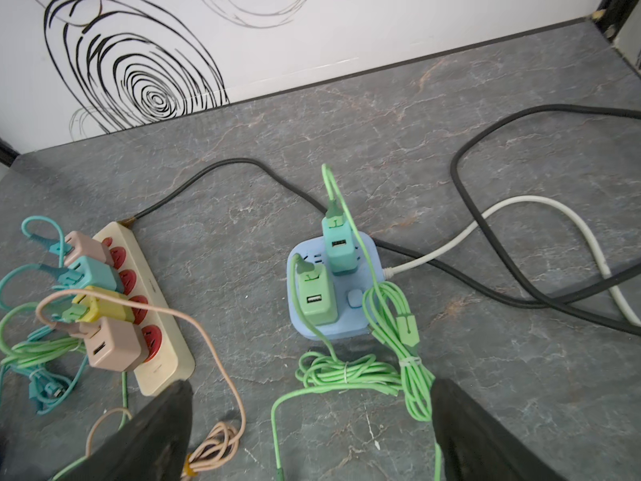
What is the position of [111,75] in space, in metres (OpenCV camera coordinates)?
(-0.399, -0.293, 0.497)

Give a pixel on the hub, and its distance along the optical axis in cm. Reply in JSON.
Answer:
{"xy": [331, 329], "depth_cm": 25.0}

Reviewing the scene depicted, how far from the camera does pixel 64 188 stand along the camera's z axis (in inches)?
19.66

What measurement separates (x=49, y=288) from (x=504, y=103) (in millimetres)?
694

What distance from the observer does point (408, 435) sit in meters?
0.230

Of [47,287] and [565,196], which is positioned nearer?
[565,196]

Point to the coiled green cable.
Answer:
(347, 371)

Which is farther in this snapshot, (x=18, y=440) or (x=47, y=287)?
(x=47, y=287)

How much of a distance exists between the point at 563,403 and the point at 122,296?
43.1cm

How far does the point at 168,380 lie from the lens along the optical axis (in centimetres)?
26.8

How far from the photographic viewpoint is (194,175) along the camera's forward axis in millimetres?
434

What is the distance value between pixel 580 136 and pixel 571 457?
302 mm

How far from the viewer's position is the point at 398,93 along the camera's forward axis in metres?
0.411

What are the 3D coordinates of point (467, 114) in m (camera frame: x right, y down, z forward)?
(0.195, -0.157, 0.366)

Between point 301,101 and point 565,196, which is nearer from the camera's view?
point 565,196

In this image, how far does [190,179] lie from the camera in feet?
1.385

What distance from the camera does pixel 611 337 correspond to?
0.231 metres

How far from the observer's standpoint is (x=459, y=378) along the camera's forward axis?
240mm

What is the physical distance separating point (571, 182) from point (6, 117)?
1.017 meters
